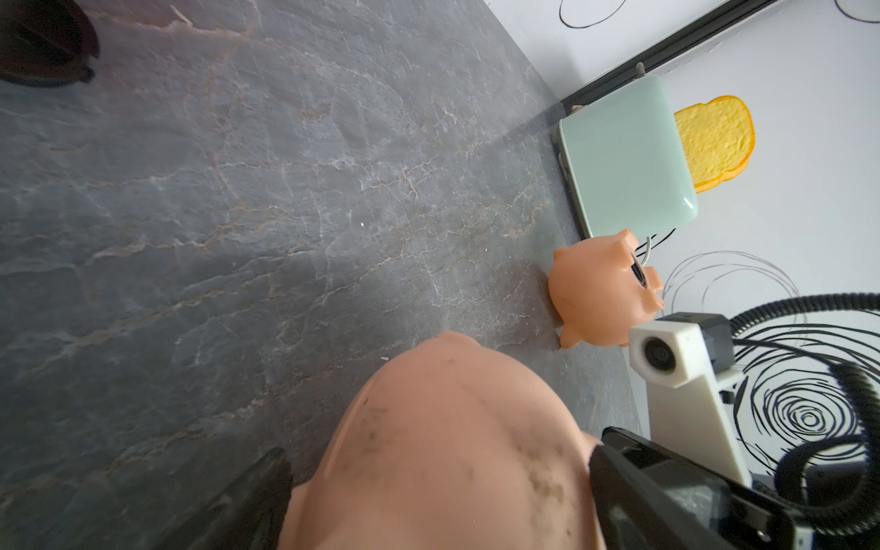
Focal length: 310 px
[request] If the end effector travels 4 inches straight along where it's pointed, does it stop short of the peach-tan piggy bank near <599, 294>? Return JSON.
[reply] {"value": true}
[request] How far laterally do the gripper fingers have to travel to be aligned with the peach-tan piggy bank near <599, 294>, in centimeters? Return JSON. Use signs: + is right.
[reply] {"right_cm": 16.7}
